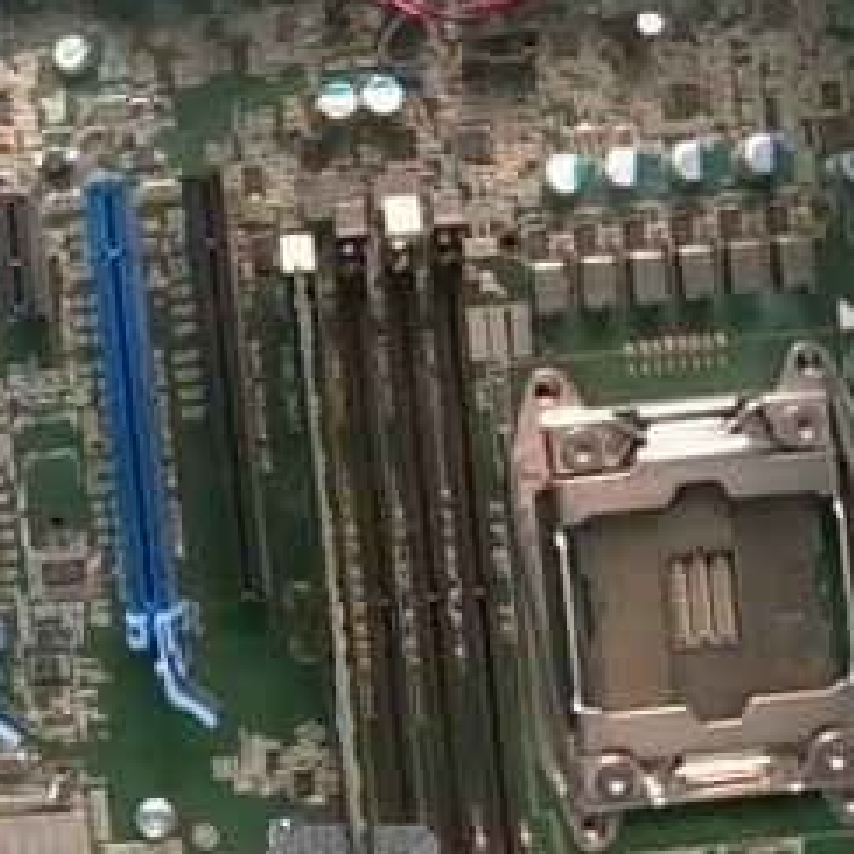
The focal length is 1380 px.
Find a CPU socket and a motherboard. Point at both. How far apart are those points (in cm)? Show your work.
CPU socket: pixel (701, 656), depth ≈ 29.3 cm
Motherboard: pixel (250, 446), depth ≈ 29.0 cm
Difference across the image ≈ 10.6 cm
Depth difference = 29.3 - 29.0 = 0.3 cm
Total distance = √(difference across the image² + depth difference²) = √(10.6² + 0.3²) = 10.6 cm
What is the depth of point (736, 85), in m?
0.296
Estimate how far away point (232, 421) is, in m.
0.289
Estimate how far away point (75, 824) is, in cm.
29.4
